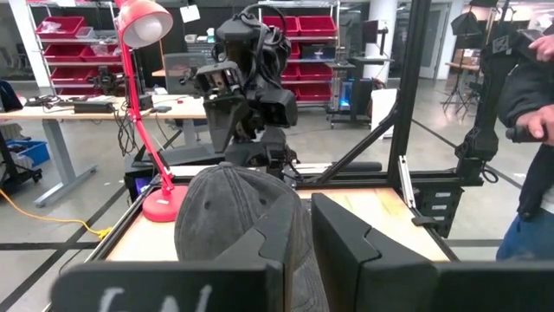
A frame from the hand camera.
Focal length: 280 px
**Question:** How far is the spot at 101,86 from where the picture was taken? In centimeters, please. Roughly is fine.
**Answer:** 234

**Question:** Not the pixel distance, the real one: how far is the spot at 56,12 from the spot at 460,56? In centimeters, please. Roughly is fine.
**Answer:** 594

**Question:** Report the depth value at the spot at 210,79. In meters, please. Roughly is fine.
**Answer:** 0.37

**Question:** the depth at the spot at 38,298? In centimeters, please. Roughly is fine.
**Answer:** 156

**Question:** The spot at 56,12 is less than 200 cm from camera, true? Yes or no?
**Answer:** No.

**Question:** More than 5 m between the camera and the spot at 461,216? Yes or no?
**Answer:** No.

